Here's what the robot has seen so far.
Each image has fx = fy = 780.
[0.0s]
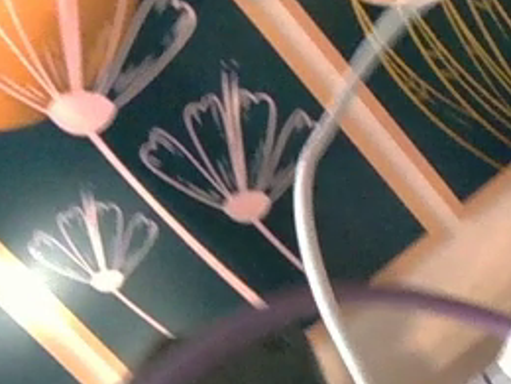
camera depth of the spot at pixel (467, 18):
69.3 centimeters.
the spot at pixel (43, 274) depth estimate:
75.9 centimeters.
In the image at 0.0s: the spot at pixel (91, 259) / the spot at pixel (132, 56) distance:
19.3 centimeters.
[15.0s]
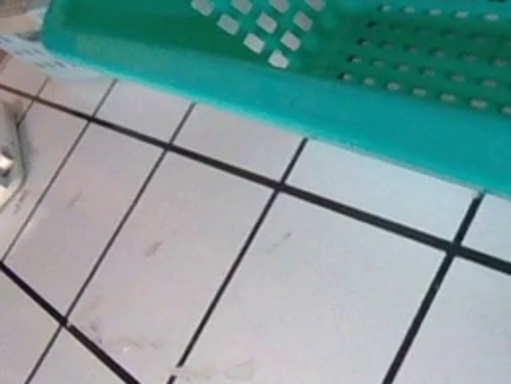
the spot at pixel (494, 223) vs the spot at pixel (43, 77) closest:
The spot at pixel (494, 223).
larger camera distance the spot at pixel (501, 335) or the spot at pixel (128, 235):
The spot at pixel (128, 235).
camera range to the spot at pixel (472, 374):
22.6 centimeters.
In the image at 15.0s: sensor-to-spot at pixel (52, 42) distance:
28.6 centimeters.
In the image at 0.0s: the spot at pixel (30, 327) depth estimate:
77.2 centimeters.
